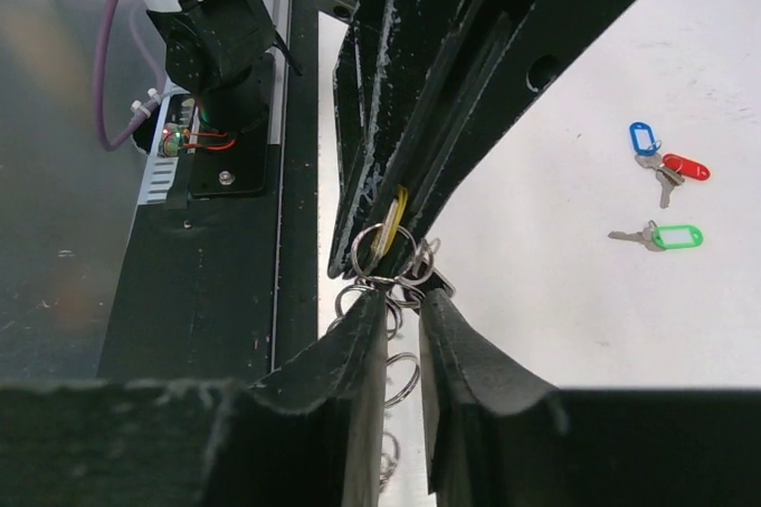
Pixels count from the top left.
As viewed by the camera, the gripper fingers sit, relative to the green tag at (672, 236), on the left.
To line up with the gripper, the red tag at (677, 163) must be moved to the left in this image.
